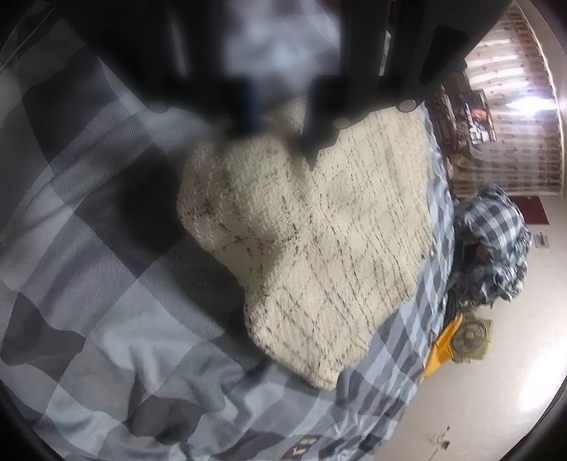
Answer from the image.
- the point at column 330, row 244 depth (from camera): 21 cm
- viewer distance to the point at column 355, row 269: 24 cm
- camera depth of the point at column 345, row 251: 23 cm
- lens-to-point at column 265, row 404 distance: 17 cm
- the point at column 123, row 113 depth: 11 cm
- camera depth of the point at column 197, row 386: 14 cm
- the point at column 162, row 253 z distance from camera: 13 cm
